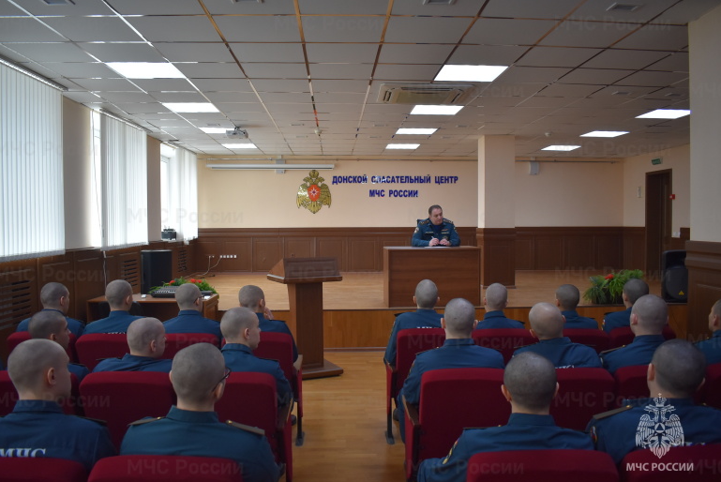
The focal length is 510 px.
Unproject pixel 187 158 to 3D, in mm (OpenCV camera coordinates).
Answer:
(-4479, -2154, 13132)

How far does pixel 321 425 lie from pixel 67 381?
2.57m

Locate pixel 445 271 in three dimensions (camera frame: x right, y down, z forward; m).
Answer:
(1.32, 0.47, 7.87)

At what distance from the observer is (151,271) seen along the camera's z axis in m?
8.66

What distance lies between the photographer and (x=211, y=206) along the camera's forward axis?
14.1m

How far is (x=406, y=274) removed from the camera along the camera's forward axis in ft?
25.4

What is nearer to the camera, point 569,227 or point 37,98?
point 37,98

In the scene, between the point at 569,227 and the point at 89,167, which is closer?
the point at 89,167

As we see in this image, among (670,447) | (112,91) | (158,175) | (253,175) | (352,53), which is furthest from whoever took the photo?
(253,175)

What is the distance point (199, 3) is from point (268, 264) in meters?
10.3

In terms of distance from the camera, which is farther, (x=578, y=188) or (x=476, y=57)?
(x=578, y=188)

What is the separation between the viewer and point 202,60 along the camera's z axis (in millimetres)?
5822

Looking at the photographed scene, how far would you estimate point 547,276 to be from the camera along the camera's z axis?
1308 cm

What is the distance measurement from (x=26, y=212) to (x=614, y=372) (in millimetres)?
6471

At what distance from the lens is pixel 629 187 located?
47.5ft

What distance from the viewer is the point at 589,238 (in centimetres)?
1461

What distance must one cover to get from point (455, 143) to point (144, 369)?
32.8 ft

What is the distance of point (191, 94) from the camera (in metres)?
7.29

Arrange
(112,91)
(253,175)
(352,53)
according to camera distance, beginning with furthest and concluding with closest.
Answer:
(253,175) → (112,91) → (352,53)

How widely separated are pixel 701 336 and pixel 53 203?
304 inches

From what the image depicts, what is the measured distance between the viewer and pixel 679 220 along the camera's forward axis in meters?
11.9

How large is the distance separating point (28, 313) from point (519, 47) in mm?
6458

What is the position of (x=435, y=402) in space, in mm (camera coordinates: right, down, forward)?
(369, 797, 2501)
